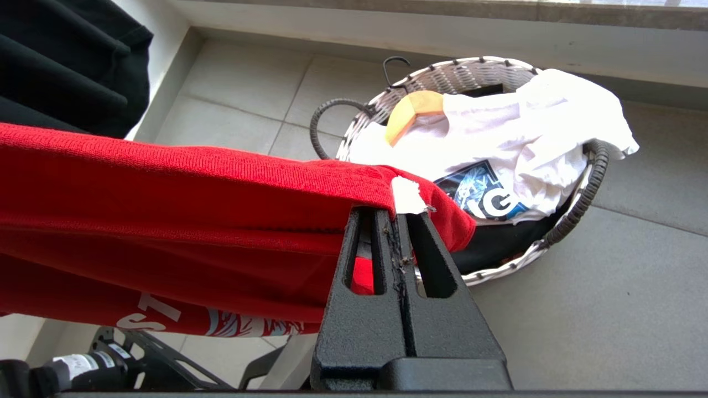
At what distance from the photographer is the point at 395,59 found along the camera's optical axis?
1.014 meters

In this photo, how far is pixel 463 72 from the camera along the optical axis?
576 millimetres

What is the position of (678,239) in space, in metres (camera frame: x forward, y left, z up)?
(0.660, -0.599, -0.073)

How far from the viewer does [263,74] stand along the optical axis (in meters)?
1.261

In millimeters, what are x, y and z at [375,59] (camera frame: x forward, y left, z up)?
(1040, -54, 410)

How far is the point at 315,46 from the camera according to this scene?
1122 mm

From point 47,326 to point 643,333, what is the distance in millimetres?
1816

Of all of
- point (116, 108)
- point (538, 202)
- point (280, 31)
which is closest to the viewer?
point (538, 202)

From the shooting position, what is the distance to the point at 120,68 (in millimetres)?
588

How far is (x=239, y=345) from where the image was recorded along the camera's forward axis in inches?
39.93

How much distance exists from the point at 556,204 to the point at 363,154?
0.985ft

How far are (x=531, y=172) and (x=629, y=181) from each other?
1.410 ft

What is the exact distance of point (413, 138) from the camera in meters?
0.589

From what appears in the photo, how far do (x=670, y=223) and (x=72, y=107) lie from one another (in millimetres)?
1033

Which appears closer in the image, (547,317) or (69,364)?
(69,364)

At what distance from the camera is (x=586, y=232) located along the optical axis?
72.5 cm

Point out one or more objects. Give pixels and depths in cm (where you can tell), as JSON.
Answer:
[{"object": "black garment", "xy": [61, 61], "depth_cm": 51.9}, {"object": "basket", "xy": [581, 194]}, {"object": "wooden hanger", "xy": [412, 111]}, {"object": "white garment", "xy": [498, 139], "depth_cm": 49.6}, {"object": "white neck label", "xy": [409, 194]}]

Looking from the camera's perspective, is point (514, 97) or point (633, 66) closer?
point (514, 97)
